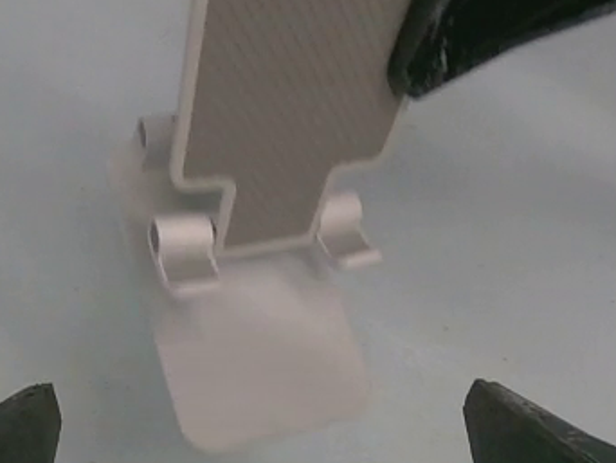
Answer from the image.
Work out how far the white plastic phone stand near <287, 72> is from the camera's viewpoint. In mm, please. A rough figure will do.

181 mm

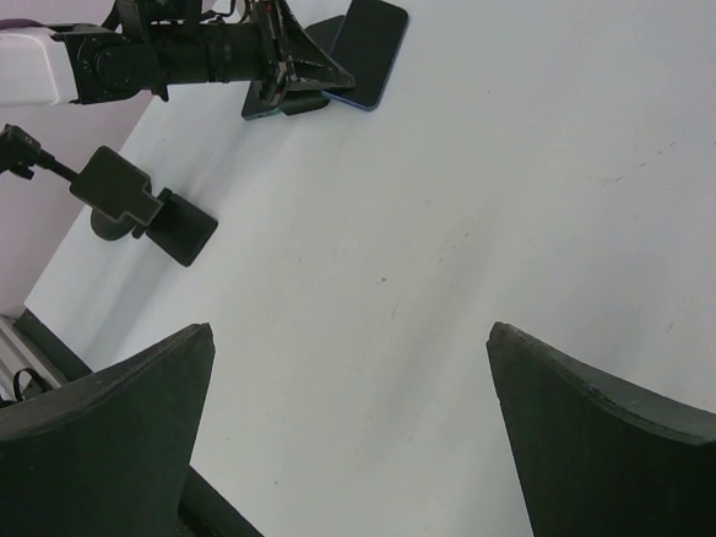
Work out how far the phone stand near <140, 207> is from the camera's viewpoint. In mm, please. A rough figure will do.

562 mm

